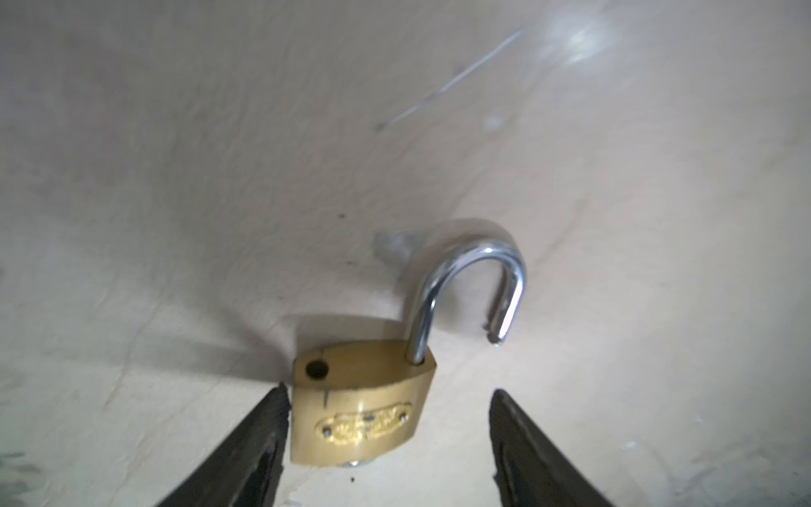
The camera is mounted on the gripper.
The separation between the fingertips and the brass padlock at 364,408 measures 1 centimetre.
